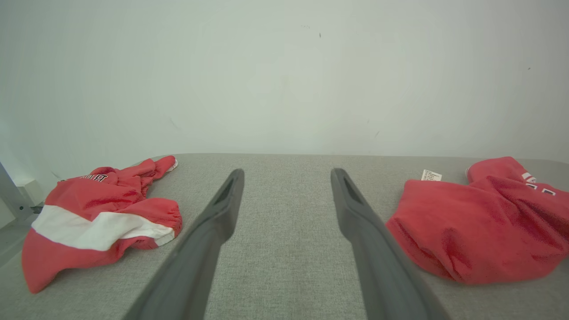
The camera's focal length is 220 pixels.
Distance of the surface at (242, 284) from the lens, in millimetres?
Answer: 210 mm
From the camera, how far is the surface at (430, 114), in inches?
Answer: 23.2 in
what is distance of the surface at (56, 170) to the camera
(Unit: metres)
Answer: 0.674 m
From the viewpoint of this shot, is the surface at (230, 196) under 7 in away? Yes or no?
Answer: Yes
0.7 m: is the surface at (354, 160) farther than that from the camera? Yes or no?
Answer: No
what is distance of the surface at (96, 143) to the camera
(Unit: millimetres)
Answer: 630 mm
